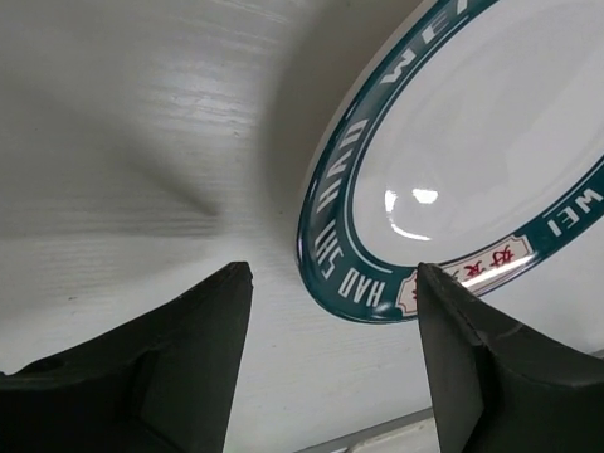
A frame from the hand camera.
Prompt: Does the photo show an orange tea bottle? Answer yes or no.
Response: no

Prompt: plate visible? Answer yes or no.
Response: yes

